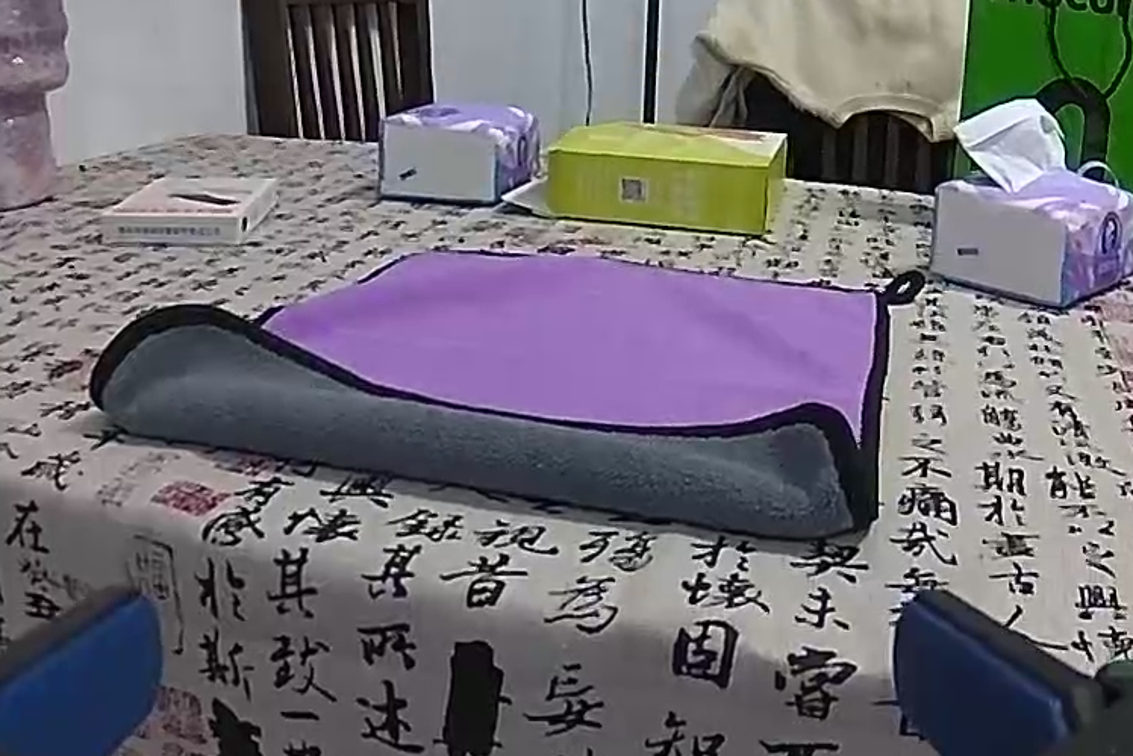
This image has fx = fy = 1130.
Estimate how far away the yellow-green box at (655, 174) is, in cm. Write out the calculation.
Actual size: about 17.3 cm
Edges: (545, 165), (782, 185)
Apparent size = sqrt((782 - 545)^2 + (185 - 165)^2) = 238 px
Depth = focal length * actual size / apparent size = 1130 * 17.3 / 238 = 82.1 cm
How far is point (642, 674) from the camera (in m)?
0.30
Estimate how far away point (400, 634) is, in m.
0.33
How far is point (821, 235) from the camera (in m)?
0.81
